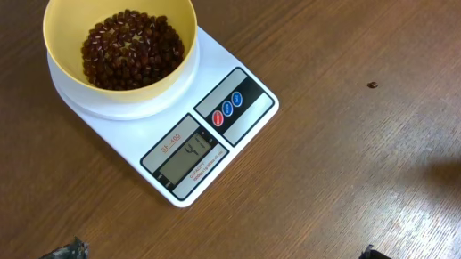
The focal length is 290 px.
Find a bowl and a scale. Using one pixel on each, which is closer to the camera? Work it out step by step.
Bowl: at (72, 16), depth ≈ 24.6 cm
Scale: at (187, 129), depth ≈ 28.2 cm
Comparison: 24.6 < 28.2
Closer to the camera: bowl
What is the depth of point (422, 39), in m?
0.362
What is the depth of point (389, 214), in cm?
30.5
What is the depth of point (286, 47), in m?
0.339
